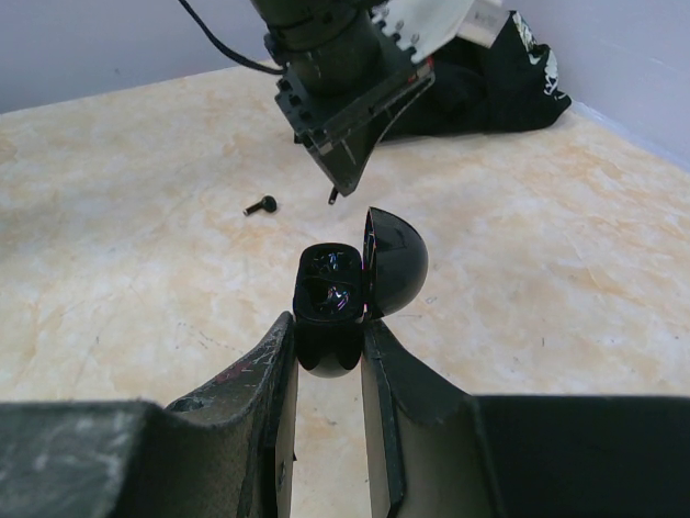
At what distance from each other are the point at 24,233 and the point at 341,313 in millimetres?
403

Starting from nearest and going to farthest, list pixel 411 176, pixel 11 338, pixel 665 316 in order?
pixel 11 338 < pixel 665 316 < pixel 411 176

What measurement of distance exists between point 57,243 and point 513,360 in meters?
0.401

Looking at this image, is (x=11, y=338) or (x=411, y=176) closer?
(x=11, y=338)

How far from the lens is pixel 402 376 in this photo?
3.56 inches

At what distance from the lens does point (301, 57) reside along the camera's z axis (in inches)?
9.79

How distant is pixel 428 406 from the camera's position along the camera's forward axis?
0.073 m

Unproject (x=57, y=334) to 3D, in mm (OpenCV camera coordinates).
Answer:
(-216, 56, 319)

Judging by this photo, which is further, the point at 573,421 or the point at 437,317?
the point at 437,317

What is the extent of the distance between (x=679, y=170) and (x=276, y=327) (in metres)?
0.575

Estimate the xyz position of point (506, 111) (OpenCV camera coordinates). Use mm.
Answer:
(196, -179, 521)

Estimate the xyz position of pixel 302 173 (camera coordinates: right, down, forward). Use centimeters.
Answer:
(-4.6, -9.2, 47.0)

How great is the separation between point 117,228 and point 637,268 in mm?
483

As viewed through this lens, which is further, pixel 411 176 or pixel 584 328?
pixel 411 176

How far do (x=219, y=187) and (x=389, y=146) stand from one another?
0.671ft

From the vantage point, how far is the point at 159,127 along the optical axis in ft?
1.721

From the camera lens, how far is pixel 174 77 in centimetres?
68.0

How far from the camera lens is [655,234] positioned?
0.424 meters

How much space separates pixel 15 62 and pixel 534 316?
703 mm

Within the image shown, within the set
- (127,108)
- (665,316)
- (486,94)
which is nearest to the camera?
(665,316)

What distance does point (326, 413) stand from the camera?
11.23 inches

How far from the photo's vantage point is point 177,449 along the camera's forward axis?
4.3cm

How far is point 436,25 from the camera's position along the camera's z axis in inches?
10.57
